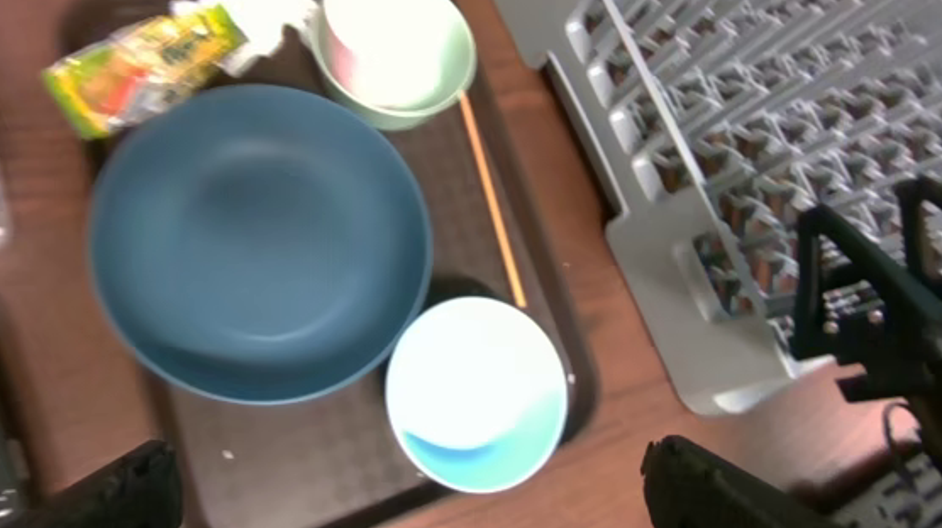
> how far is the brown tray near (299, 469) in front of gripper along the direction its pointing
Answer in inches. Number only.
7.5
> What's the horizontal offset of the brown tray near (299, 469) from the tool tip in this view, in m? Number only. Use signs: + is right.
-0.071
